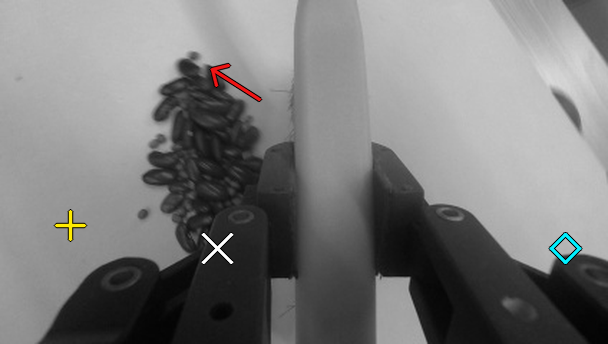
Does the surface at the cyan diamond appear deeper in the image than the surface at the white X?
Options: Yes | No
Yes
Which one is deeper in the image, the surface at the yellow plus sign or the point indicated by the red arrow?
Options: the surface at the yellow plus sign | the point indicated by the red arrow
the point indicated by the red arrow
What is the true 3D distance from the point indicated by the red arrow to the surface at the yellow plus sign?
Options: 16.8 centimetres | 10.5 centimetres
10.5 centimetres
